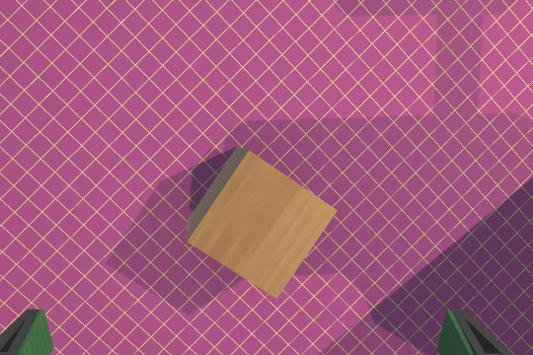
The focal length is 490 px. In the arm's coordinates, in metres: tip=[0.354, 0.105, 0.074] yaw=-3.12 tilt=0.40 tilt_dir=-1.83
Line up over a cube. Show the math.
Cube: pixel (258, 221)
Where the gripper would land: (217, 236)
Gap right in the picture ~ 0.017 m
Gap up in the picture ~ 0.006 m
Picture right, in the arm's axes = (cos(yaw), sin(yaw)) = (cos(-3.12), sin(-3.12)) = (-1.000, -0.022)
Picture up, in the arm's axes = (-sin(yaw), cos(yaw)) = (0.022, -1.000)
Move = gap right * picture right + gap up * picture up = 0.017 * (-1.000, -0.022) + 0.006 * (0.022, -1.000) = (-0.017, -0.006) m
New position = tip + move = (0.354, 0.105) + (-0.017, -0.006) = (0.337, 0.099) m
Length of the move = sqrt((-0.017)**2 + (-0.006)**2) = 0.018 m
Lined up before the move (within 0.02 m)? 0.018 < 0.02, so yes
